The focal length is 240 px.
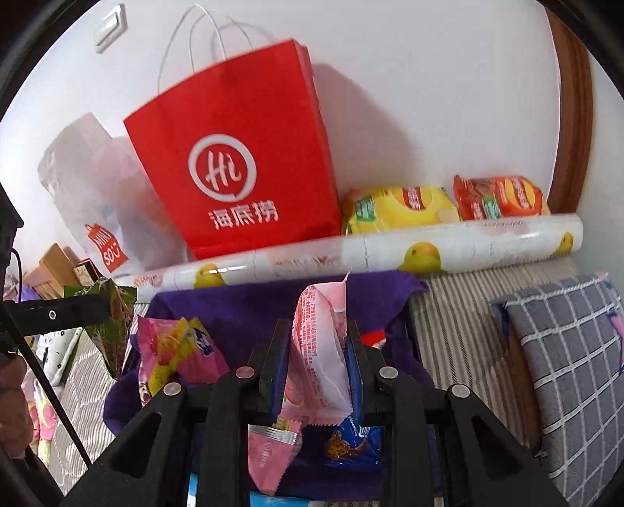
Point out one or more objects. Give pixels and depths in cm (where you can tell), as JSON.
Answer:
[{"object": "green packet", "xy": [113, 320], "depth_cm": 10.6}, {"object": "grey checked cushion", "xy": [566, 351]}, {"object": "purple cloth", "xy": [250, 308], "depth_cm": 27.0}]

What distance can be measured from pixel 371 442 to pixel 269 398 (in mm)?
125

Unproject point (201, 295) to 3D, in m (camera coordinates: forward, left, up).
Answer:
(0.280, 0.147, -0.038)

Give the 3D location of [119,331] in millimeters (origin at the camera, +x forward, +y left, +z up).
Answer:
(111, 126, -42)

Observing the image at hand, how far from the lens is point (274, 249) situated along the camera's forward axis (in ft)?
0.879

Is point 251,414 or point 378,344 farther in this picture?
point 378,344

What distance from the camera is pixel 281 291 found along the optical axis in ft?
0.859

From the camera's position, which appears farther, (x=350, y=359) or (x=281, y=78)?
(x=281, y=78)

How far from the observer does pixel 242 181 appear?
24.7 centimetres

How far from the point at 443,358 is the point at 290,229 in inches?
8.82

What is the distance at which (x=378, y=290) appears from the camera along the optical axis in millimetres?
229

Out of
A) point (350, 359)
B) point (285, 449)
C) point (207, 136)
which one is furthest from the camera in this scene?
point (207, 136)

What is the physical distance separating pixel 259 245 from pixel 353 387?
0.259 metres

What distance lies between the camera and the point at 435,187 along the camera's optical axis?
319 mm

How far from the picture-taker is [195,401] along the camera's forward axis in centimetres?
6.4

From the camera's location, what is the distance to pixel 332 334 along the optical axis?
9.6 cm

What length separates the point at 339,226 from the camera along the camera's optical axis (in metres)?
0.300

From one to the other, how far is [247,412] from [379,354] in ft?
0.182
